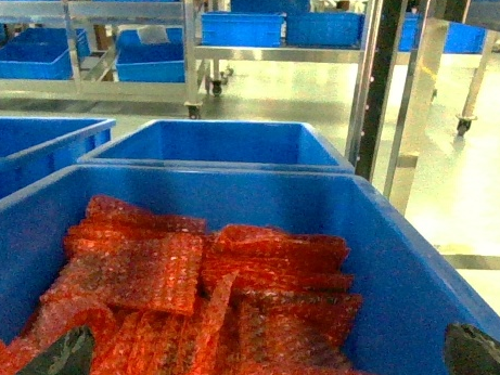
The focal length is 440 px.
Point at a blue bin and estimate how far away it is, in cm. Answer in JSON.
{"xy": [280, 146], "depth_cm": 95.7}
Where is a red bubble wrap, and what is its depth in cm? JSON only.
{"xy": [150, 274], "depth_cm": 40.2}
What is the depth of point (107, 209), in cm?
48.8
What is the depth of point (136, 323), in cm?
34.6
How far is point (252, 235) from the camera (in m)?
0.439
